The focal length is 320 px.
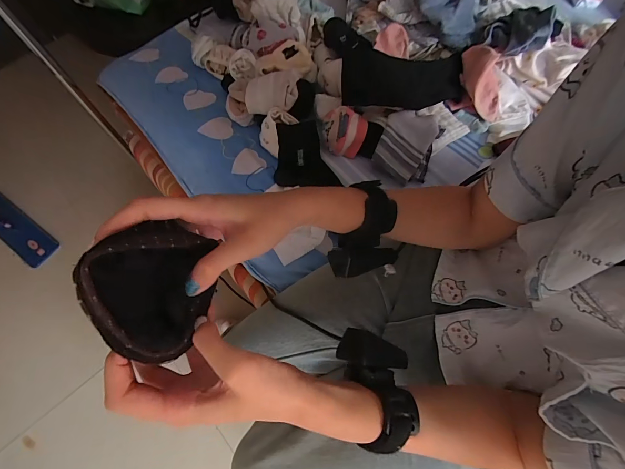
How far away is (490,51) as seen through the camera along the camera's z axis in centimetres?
55.8

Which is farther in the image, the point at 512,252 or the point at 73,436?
the point at 73,436

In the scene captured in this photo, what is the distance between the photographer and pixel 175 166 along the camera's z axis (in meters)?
0.592

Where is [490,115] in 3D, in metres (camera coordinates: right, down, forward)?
(0.321, -0.214, 0.578)

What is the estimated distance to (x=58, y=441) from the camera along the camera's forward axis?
0.958m

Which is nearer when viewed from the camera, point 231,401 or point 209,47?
point 231,401

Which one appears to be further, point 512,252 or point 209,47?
point 209,47

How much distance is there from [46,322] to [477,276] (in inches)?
59.61

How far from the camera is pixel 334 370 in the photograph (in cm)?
43.6

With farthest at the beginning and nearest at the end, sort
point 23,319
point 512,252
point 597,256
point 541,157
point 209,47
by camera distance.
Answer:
point 23,319, point 209,47, point 512,252, point 541,157, point 597,256

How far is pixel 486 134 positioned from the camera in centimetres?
57.9

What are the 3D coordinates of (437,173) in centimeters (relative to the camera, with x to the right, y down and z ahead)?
(22.1, -10.7, 56.3)

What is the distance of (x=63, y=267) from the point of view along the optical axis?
1.357 meters

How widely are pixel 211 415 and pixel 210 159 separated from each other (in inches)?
18.26

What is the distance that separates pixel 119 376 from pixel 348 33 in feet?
2.066

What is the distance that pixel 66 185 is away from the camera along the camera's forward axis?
1.307m

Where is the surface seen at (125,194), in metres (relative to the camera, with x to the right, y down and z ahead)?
(-0.815, -0.176, 1.400)

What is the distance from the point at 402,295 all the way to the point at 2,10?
794mm

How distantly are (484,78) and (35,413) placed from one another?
1.525m

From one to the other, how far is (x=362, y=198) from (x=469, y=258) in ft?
0.592

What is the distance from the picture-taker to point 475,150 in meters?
0.578

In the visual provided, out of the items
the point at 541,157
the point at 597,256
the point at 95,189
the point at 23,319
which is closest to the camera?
the point at 597,256

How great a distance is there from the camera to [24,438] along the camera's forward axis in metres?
0.907
